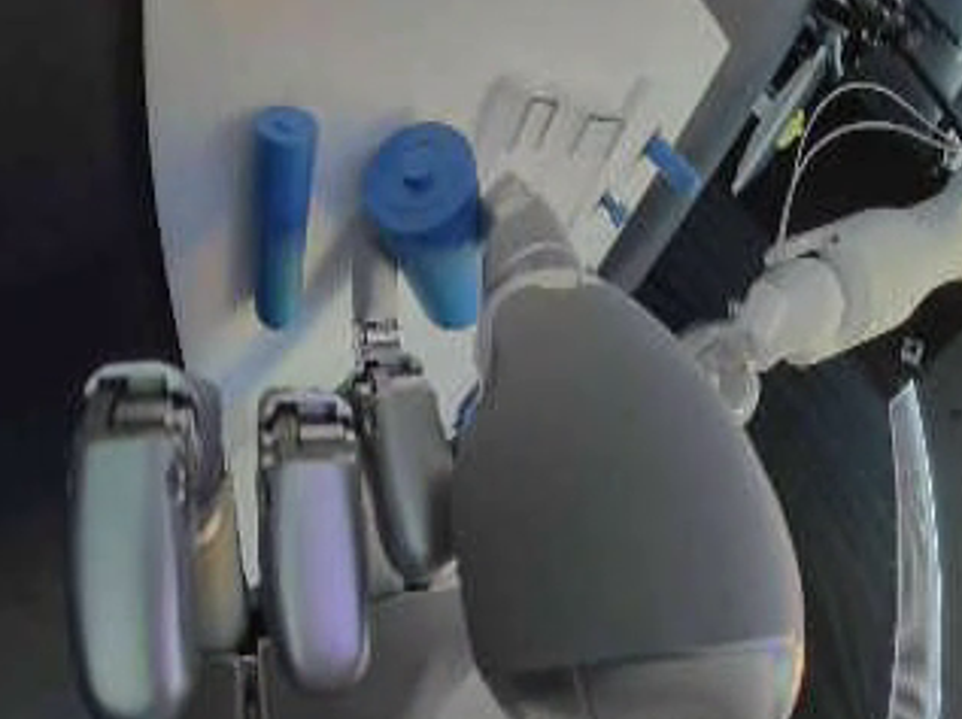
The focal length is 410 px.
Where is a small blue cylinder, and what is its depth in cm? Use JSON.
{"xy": [286, 138], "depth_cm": 7.7}
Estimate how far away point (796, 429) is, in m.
1.36
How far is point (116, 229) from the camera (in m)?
0.07
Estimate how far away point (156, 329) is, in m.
0.10
